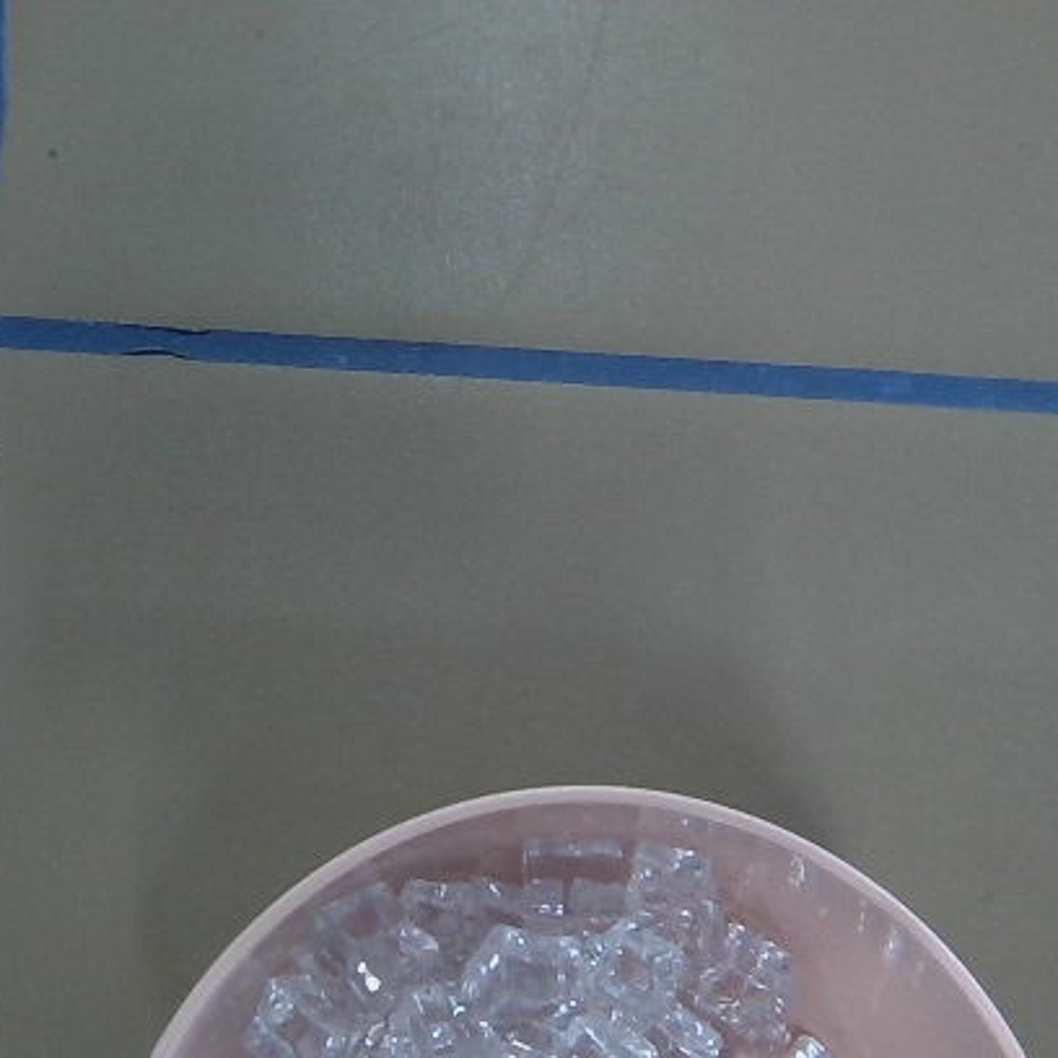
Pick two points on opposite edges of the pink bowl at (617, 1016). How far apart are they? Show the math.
Actual span ≈ 17.1 cm
Edges: (175, 1016), (999, 1016)
Span in the image = 999 - 175 = 824 px
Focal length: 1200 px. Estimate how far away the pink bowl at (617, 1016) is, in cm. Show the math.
Distance from the camera = focal length × actual span / span in the image = 1200 × 17.1 / 824 = 24.9 cm
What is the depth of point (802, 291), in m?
0.373
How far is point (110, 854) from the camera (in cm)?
34.6
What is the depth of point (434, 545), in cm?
36.0
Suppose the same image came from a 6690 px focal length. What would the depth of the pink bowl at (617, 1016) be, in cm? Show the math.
Distance from the camera = focal length × actual span / span in the image = 6690 × 17.1 / 824 = 138.8 cm
